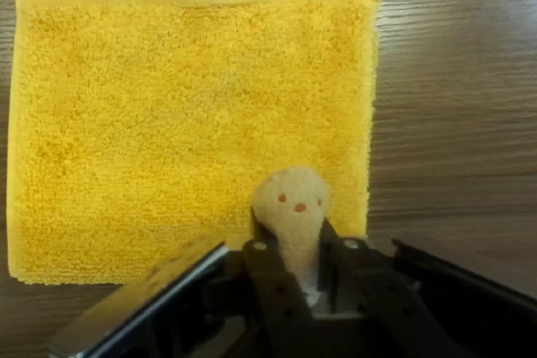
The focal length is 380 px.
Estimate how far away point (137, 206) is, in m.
0.21
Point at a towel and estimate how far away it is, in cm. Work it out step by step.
Location: (185, 95)
Edges: (8, 142), (369, 142)
Apparent size = 369 - 8 = 361 px
True size: about 19.4 cm
Distance = focal length * true size / apparent size = 380 * 19.4 / 361 = 20.4 cm
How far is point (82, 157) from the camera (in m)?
0.20
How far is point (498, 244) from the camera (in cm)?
23.3
